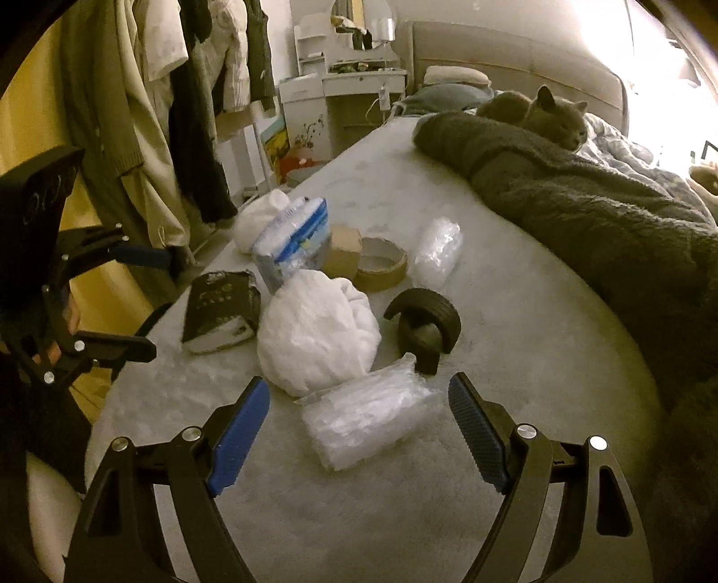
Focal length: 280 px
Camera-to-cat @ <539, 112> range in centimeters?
28.7
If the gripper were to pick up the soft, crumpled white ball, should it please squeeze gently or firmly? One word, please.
Gently
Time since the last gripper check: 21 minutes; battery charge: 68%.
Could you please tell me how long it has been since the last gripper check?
21 minutes
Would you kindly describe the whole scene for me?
A gripper with dark jaws faces a bed where several small items are gathered, including clear plastic bundles, a crumpled white ball and a roll of brown tape. A grey cat lies among the blankets further back. Clothes hang on the left, and a white dressing table with a mirror stands in the background.
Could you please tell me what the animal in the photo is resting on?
The bed, among the blankets
